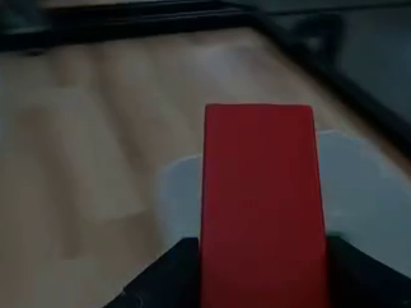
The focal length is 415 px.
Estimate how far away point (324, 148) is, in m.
0.281
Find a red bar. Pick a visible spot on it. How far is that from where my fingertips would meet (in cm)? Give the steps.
Where the fingertips would meet: at (261, 255), depth ≈ 10.9 cm
Red bar: at (258, 209), depth ≈ 10.1 cm
Ahead = object depth - fingertip depth = 10.1 - 10.9 = -0.8 cm
Right of the fingertips ≈ -0.1 cm
Down from the fingertips ≈ -1.3 cm
Total distance = sqrt(ahead^2 + right^2 + down^2) = sqrt((-0.8)^2 + (-0.1)^2 + (-1.3)^2) = 1.5 cm
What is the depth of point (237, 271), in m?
0.094
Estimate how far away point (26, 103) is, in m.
0.410
